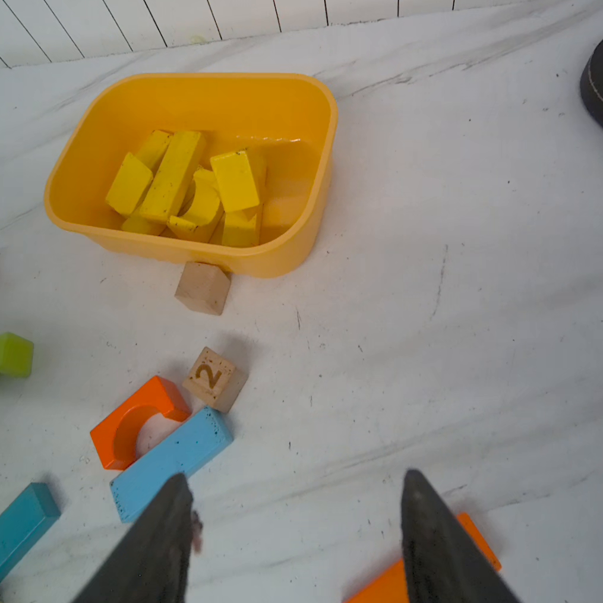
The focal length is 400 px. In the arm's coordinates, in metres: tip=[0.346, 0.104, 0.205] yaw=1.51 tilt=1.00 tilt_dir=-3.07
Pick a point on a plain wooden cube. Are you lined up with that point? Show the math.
Plain wooden cube: pixel (203, 286)
Where the gripper would land, going straight down: (352, 508)
Error right in the picture ≈ -0.106 m
Error up in the picture ≈ 0.141 m
Picture right, in the arm's axes = (cos(yaw), sin(yaw)) = (cos(1.51), sin(1.51)) = (0.061, 0.998)
Picture up, in the arm's axes = (-sin(yaw), cos(yaw)) = (-0.998, 0.061)
Move = error right × picture right + error up × picture up = -0.106 × (0.061, 0.998) + 0.141 × (-0.998, 0.061) = (-0.147, -0.097) m
Goal = tip + move = (0.346, 0.104) + (-0.147, -0.097) = (0.199, 0.007) m
Length of the move = √((-0.147)² + (-0.097)²) = 0.176 m
Lined up (within 0.02 m)? 0.176 ≥ 0.02, so no
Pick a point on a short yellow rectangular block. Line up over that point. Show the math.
Short yellow rectangular block: pixel (163, 199)
Where the gripper would land, going straight down: (352, 508)
Error right in the picture ≈ -0.151 m
Error up in the picture ≈ 0.222 m
Picture right, in the arm's axes = (cos(yaw), sin(yaw)) = (cos(1.51), sin(1.51)) = (0.061, 0.998)
Picture up, in the arm's axes = (-sin(yaw), cos(yaw)) = (-0.998, 0.061)
Move = error right × picture right + error up × picture up = -0.151 × (0.061, 0.998) + 0.222 × (-0.998, 0.061) = (-0.231, -0.137) m
Goal = tip + move = (0.346, 0.104) + (-0.231, -0.137) = (0.115, -0.033) m
Length of the move = √((-0.231)² + (-0.137)²) = 0.269 m
Already lined up (within 0.02 m)? 0.269 ≥ 0.02, so no
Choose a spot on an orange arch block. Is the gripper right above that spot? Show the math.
Orange arch block: pixel (155, 397)
Where the gripper would land, going straight down: (352, 508)
Error right in the picture ≈ -0.133 m
Error up in the picture ≈ 0.063 m
Picture right, in the arm's axes = (cos(yaw), sin(yaw)) = (cos(1.51), sin(1.51)) = (0.061, 0.998)
Picture up, in the arm's axes = (-sin(yaw), cos(yaw)) = (-0.998, 0.061)
Move = error right × picture right + error up × picture up = -0.133 × (0.061, 0.998) + 0.063 × (-0.998, 0.061) = (-0.071, -0.129) m
Goal = tip + move = (0.346, 0.104) + (-0.071, -0.129) = (0.275, -0.025) m
Length of the move = √((-0.071)² + (-0.129)²) = 0.147 m
Lined up (within 0.02 m)? 0.147 ≥ 0.02, so no
